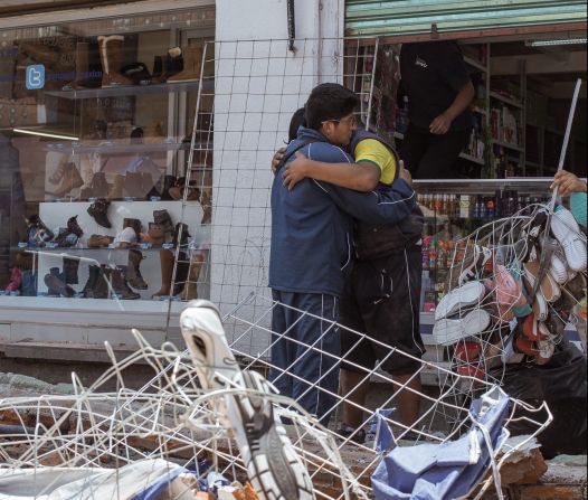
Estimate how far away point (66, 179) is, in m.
8.203
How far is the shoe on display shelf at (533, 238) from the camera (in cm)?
528.9
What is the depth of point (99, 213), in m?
7.961
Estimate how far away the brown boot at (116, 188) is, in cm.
800.8
